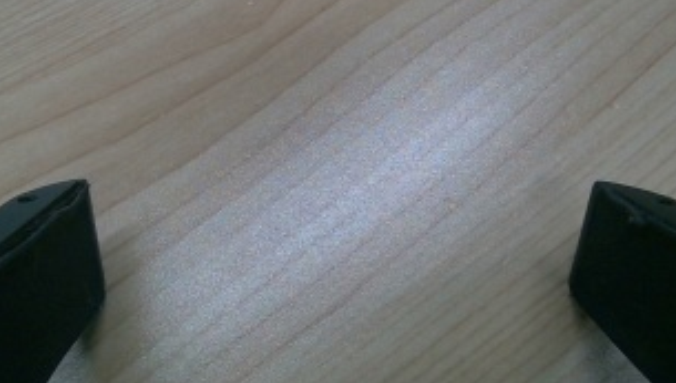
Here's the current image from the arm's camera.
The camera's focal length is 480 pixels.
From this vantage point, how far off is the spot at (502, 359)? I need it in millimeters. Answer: I'd estimate 93mm.
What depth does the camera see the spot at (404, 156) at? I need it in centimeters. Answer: Roughly 11.0cm from the viewpoint.
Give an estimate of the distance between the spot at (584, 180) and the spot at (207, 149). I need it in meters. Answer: approx 0.084m
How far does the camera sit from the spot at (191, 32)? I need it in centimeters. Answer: It's 12.0cm away.
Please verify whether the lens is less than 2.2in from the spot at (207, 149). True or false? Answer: false
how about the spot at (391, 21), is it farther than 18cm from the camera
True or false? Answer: false
